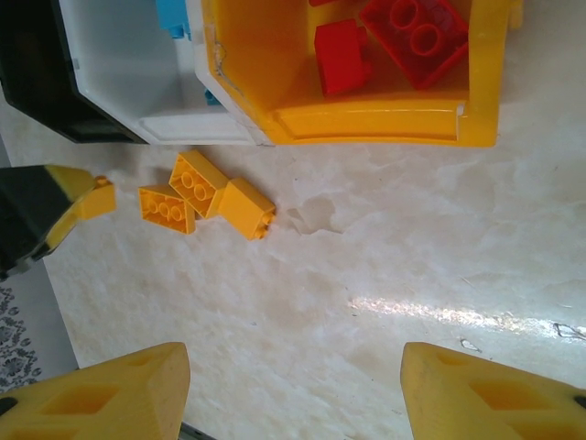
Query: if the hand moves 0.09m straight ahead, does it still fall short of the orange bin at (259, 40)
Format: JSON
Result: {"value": true}
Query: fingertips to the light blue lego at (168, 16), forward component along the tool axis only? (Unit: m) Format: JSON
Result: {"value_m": 0.140}
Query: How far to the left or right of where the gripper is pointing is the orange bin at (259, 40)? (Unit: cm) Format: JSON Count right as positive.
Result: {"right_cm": -1.7}
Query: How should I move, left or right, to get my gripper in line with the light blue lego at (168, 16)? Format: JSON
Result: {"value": "left"}
